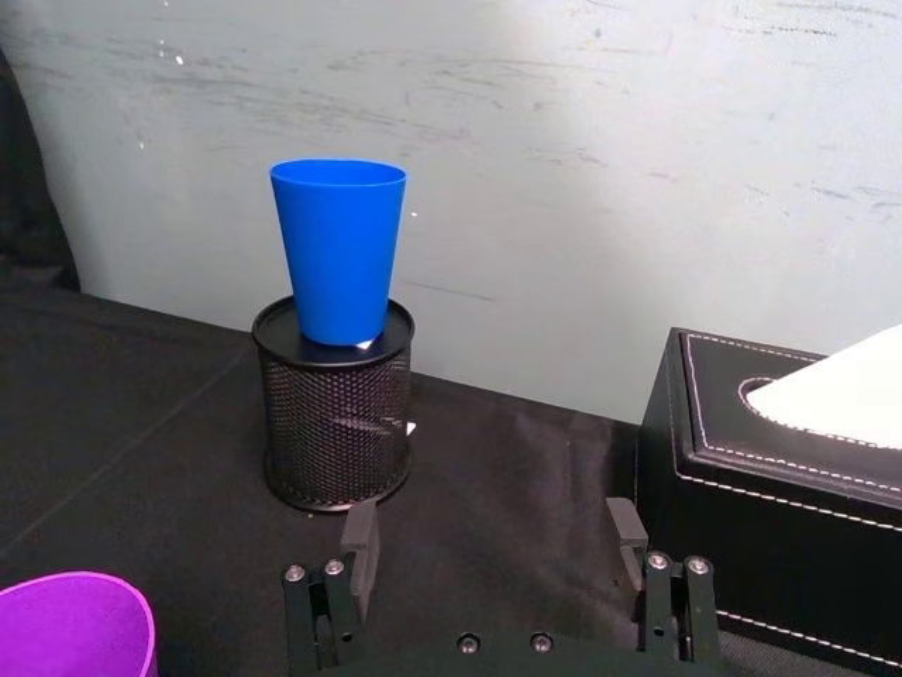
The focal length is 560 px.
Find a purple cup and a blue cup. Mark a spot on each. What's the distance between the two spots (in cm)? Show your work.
Purple cup: at (79, 624), depth ≈ 21.3 cm
Blue cup: at (336, 205), depth ≈ 23.5 cm
Offset in the image plane ≈ 19.2 cm
Depth offset = 23.5 − 21.3 = 2.2 cm
Distance = √(offset in the image plane² + depth offset²) = √(19.2² + 2.2²) = 19.3 cm
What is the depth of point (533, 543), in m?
0.297
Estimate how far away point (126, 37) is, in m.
0.690
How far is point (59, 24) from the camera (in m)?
0.713
